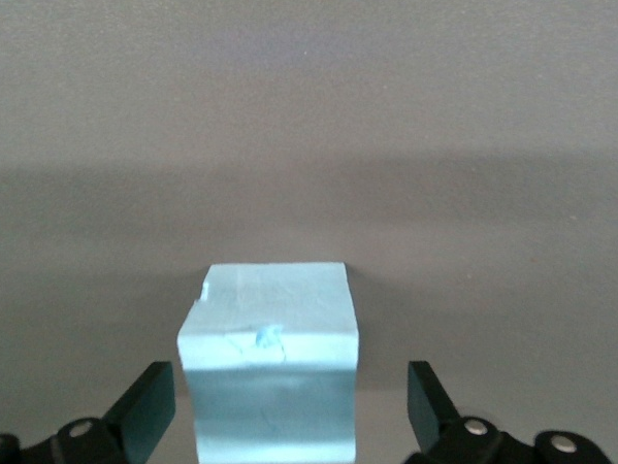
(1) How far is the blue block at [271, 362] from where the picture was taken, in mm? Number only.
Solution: 135
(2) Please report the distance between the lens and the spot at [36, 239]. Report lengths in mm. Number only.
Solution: 178
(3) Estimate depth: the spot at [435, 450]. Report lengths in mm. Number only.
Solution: 93
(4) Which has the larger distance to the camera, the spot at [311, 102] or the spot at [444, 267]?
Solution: spot at [444, 267]
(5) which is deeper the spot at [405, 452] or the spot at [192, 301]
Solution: spot at [405, 452]
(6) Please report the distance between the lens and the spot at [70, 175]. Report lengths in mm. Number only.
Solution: 169
